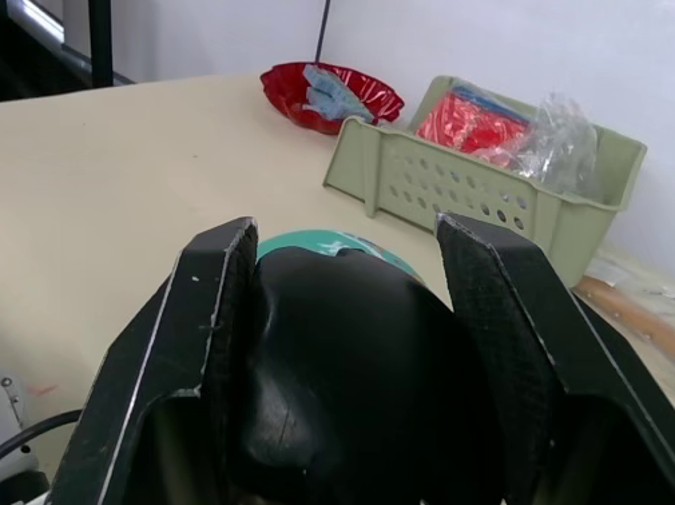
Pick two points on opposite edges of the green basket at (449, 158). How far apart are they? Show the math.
Physical size ≈ 28.8 cm
Edge pixels: (345, 122), (614, 216)
Apparent size = √((614 - 345)² + (216 - 122)²) = 285 px
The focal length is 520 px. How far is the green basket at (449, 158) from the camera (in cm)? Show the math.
Depth = focal length × physical size / apparent size = 520 × 28.8 / 285 = 52.5 cm
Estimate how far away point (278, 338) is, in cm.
7.1
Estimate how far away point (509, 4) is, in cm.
76.8
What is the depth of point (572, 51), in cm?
71.6
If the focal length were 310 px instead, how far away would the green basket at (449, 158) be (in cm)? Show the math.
Depth = focal length × physical size / apparent size = 310 × 28.8 / 285 = 31.3 cm
